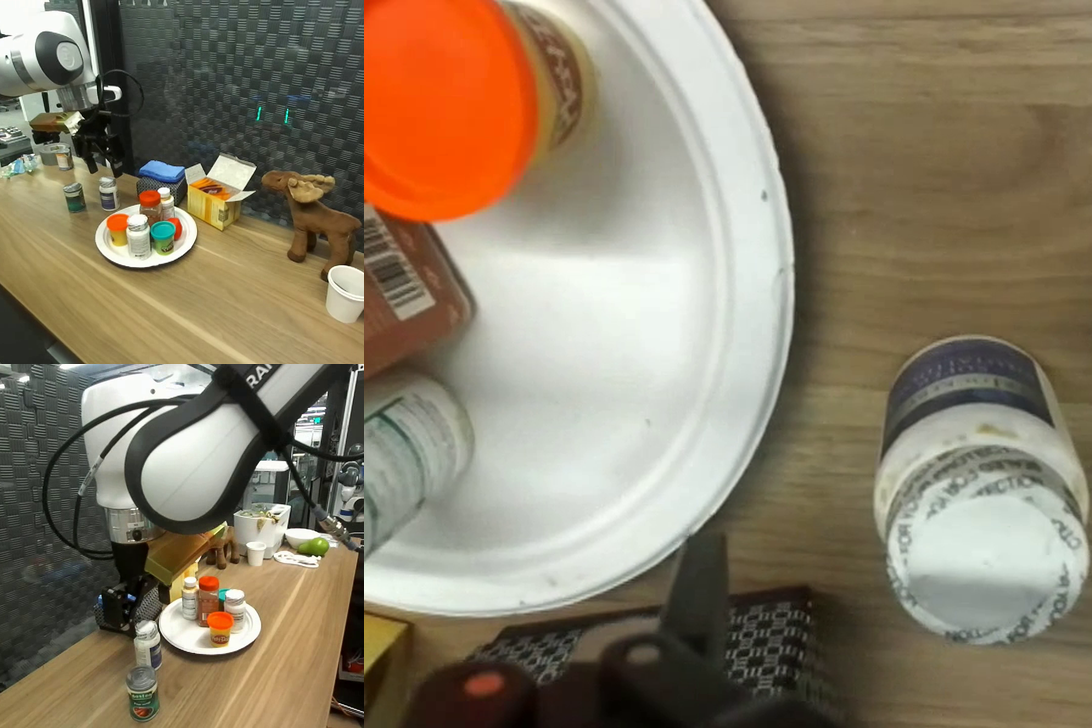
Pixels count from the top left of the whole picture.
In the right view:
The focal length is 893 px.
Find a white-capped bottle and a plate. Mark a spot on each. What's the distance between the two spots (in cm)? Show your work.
White-capped bottle: pixel (982, 487), depth ~ 16.6 cm
Plate: pixel (602, 317), depth ~ 25.6 cm
Gap across the image ~ 10.1 cm
Depth gap = 25.6 - 16.6 = 9.0 cm
Distance = sqrt(gap across the image**2 + depth gap**2) = sqrt(10.1**2 + 9.0**2) = 13.5 cm
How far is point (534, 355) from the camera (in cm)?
26.4
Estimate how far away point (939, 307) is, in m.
0.243
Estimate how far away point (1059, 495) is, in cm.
16.8
